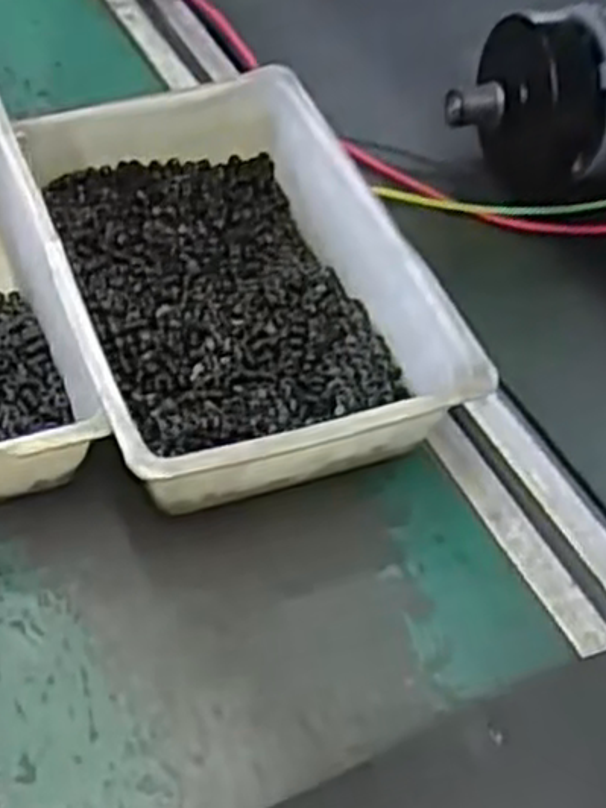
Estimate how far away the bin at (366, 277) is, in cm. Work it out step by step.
Edge pixels: (195, 86), (333, 474)
True size ~ 17.3 cm
Apparent size = sqrt((333 - 195)**2 + (474 - 86)**2) = 412 px
Focal length ~ 1050 px
Depth = focal length * true size / apparent size = 1050 * 17.3 / 412 = 44.1 cm
